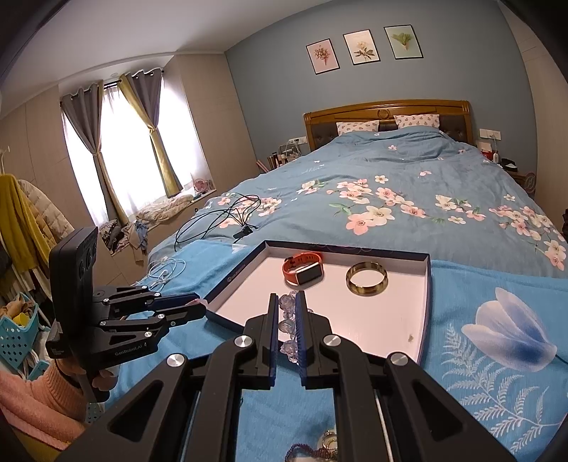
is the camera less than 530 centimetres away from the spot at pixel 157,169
Yes

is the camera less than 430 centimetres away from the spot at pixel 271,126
Yes

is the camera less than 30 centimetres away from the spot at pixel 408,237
No

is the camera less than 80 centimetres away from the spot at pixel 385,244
Yes

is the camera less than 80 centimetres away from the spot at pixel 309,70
No

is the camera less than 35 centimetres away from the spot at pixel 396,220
No

